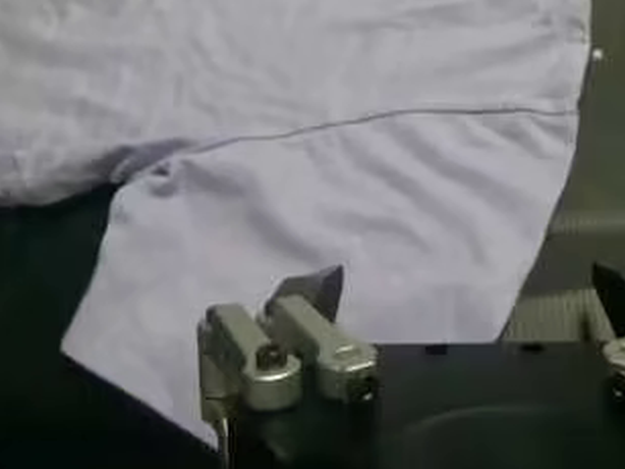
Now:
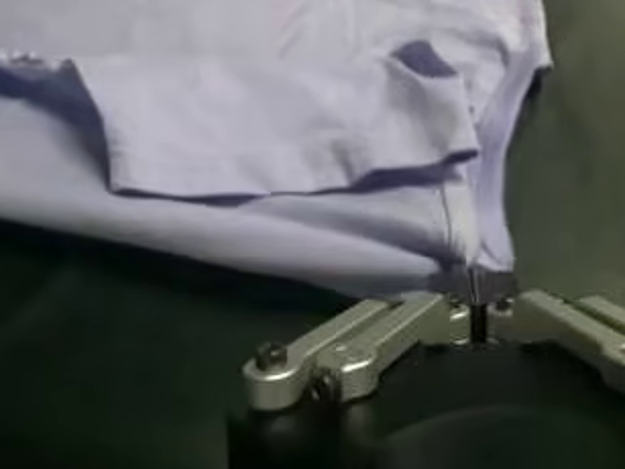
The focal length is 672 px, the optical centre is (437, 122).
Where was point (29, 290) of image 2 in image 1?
out of view
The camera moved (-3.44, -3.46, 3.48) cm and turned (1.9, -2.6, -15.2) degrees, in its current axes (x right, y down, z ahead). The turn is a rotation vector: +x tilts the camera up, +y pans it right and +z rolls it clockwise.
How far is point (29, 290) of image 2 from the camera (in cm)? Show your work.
In image 1: out of view, so can't triangulate
Depth ≈ 25.5 cm
